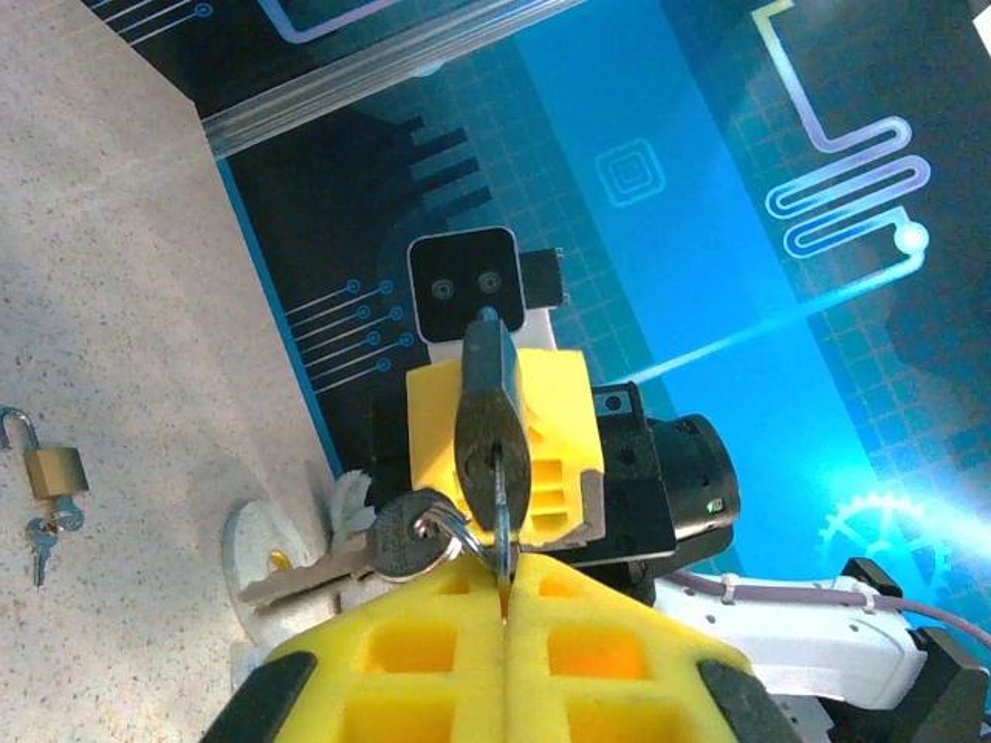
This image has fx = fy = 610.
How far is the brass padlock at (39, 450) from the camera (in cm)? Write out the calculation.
Actual span ≈ 5.1 cm
Edge pixels: (11, 409), (70, 494)
Span in the image = √((70 − 11)² + (494 − 409)²) = 103 px
Distance = focal length × actual span ÷ span in the image = 610 × 5.1 ÷ 103 = 30.2 cm
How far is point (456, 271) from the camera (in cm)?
23.0
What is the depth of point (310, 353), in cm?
78.0
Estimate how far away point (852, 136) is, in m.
0.749
